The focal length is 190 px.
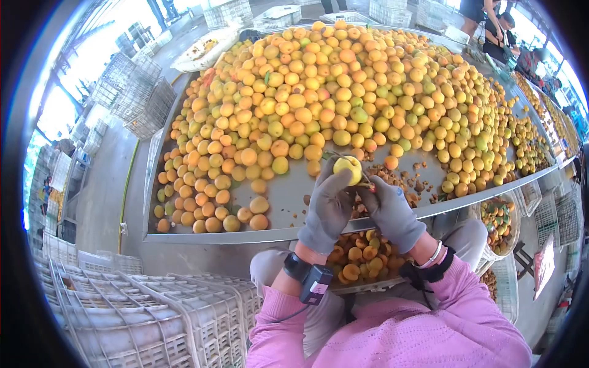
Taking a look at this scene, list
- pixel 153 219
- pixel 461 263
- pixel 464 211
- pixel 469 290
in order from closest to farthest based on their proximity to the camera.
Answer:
pixel 469 290, pixel 461 263, pixel 153 219, pixel 464 211

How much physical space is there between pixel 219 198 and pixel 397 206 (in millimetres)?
408

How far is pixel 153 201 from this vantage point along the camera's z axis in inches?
17.94

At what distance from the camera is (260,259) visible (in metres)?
0.354

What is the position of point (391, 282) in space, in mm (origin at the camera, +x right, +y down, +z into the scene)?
(257, 306, 499)

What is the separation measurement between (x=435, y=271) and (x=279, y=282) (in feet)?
0.941

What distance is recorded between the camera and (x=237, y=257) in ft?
2.789

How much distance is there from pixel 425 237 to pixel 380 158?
11.16 inches

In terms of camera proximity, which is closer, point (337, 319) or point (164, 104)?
point (337, 319)

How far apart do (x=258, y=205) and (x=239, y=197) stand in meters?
0.082

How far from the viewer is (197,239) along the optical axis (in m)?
0.394

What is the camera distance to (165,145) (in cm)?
54.8

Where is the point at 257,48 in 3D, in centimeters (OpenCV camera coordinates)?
(-15.6, -41.0, 44.0)

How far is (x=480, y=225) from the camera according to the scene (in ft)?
1.091

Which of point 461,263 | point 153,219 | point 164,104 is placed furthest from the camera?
point 164,104

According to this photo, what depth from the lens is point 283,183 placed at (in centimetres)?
48.7

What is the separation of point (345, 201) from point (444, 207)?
11.43 inches

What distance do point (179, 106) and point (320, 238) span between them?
79.6 centimetres

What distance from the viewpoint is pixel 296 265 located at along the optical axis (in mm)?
280

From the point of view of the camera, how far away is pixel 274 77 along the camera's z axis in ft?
1.489

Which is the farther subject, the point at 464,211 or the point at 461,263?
the point at 464,211

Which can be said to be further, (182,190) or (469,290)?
(182,190)

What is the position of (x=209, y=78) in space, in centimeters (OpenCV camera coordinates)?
(-41.3, -44.0, 59.8)
